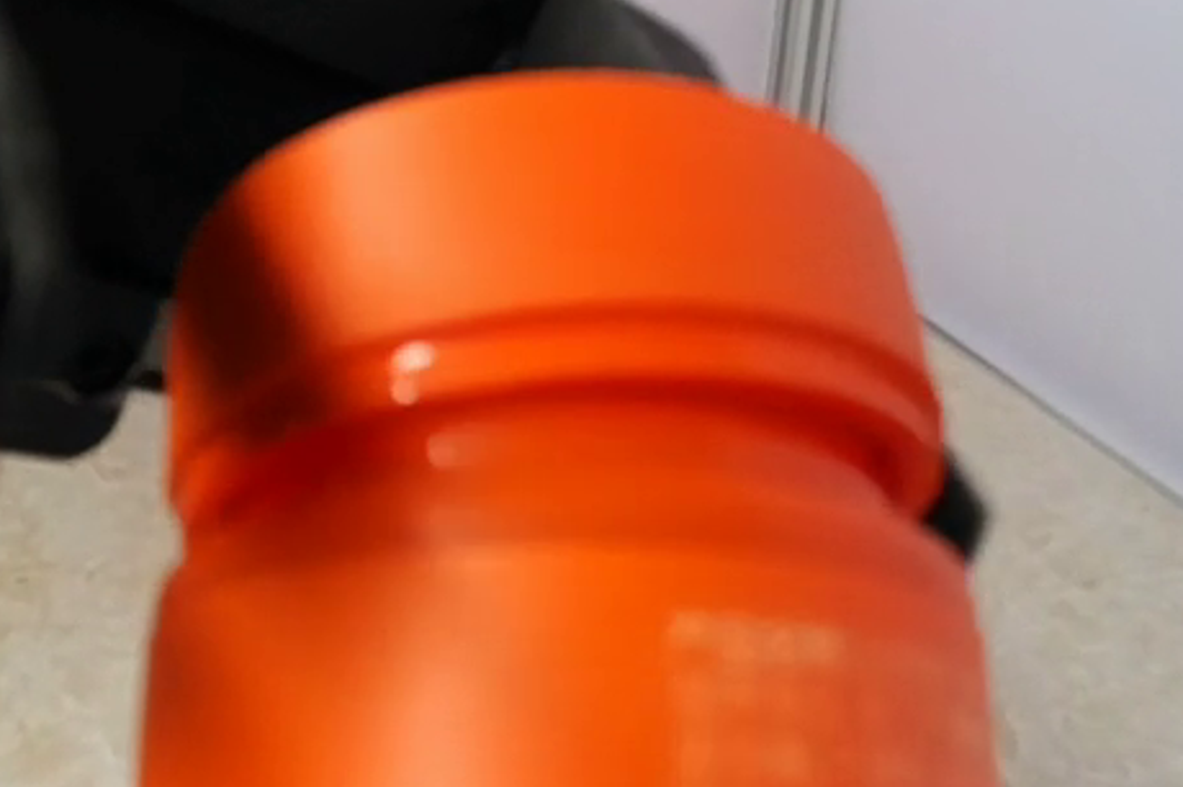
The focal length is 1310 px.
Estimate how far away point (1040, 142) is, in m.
0.720
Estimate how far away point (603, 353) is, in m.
0.062
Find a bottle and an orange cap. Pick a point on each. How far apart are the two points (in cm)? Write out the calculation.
Bottle: pixel (567, 690), depth: about 5.4 cm
Orange cap: pixel (520, 230), depth: about 6.5 cm
Difference across the image: about 2.1 cm
Depth difference = 6.5 - 5.4 = 1.1 cm
Distance = sqrt(difference across the image^2 + depth difference^2) = sqrt(2.1^2 + 1.1^2) = 2.4 cm
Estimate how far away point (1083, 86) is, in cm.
68.0
